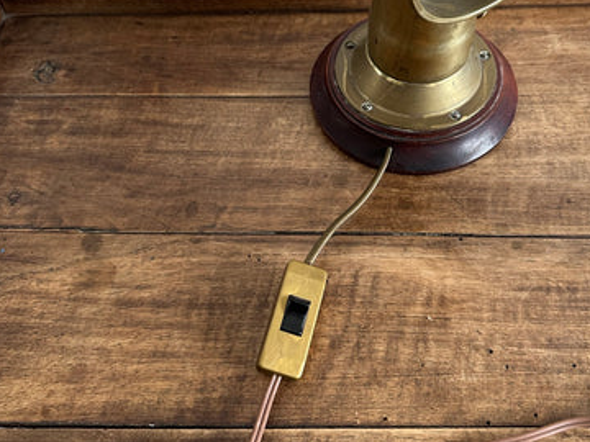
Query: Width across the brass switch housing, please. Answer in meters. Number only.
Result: 0.021
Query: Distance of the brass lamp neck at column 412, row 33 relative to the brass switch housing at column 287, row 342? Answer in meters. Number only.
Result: 0.169
